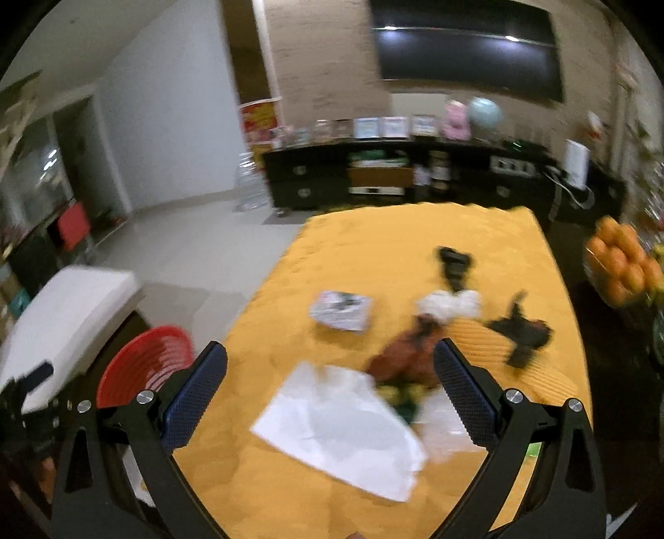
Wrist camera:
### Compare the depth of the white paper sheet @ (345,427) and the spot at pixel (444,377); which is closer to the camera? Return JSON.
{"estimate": "spot at pixel (444,377)"}

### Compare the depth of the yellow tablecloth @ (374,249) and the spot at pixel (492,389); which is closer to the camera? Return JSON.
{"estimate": "spot at pixel (492,389)"}

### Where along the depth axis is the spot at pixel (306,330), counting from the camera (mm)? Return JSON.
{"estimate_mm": 335}

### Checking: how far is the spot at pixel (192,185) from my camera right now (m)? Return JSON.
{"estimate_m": 2.257}

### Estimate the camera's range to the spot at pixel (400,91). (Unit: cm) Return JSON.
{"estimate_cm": 127.4}

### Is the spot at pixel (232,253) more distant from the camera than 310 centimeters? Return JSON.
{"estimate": false}

